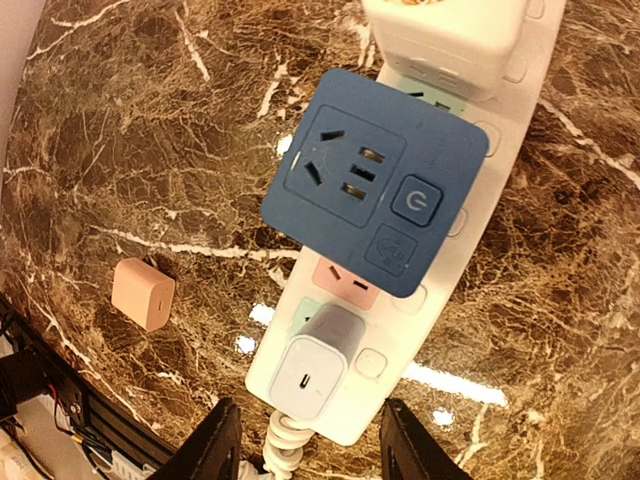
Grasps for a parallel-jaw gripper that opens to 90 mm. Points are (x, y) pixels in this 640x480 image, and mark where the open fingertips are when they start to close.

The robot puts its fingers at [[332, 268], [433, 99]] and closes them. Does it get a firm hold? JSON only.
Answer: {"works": true}

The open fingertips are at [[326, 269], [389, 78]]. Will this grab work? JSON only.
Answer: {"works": true}

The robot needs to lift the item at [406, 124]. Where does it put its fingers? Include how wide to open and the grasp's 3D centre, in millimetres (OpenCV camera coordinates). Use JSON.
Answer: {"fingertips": [[334, 277], [429, 89]], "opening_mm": 85, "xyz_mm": [28, -22, 129]}

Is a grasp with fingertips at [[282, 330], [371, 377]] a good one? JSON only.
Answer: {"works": true}

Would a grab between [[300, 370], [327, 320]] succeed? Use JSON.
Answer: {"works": false, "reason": "too_narrow"}

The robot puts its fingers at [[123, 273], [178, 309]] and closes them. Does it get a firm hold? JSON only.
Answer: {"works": true}

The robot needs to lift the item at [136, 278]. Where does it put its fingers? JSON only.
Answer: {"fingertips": [[149, 338], [165, 246]]}

